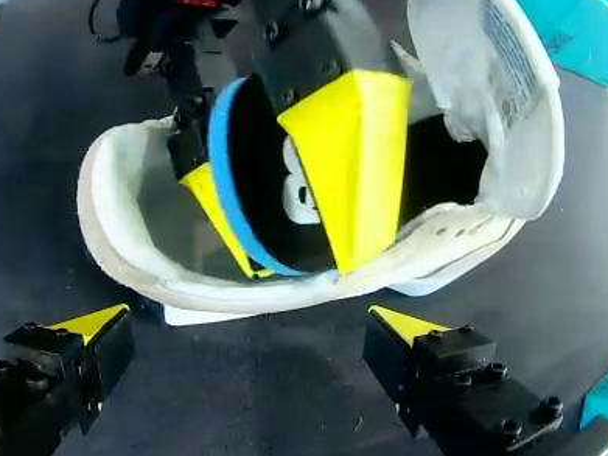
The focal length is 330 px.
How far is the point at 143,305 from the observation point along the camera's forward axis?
177 millimetres

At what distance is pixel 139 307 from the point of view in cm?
17.6

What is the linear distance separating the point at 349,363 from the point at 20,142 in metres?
0.286

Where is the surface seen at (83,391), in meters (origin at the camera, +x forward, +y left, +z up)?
(0.063, 0.054, -0.045)

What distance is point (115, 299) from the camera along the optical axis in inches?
6.82

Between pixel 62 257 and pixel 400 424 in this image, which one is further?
pixel 400 424

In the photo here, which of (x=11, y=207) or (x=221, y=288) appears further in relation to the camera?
(x=11, y=207)

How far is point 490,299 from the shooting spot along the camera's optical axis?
0.730 ft

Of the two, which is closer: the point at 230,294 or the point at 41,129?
the point at 230,294

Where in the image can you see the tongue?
(492, 67)

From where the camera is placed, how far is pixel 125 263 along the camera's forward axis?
9.8 centimetres

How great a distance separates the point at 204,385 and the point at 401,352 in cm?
13.6

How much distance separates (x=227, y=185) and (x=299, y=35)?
0.043 m

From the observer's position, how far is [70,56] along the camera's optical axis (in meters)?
0.196

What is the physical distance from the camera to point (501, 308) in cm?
22.3

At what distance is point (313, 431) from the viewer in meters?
0.181

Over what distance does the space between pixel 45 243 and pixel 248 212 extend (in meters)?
0.175

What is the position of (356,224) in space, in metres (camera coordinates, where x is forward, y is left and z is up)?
(0.069, -0.011, 0.001)
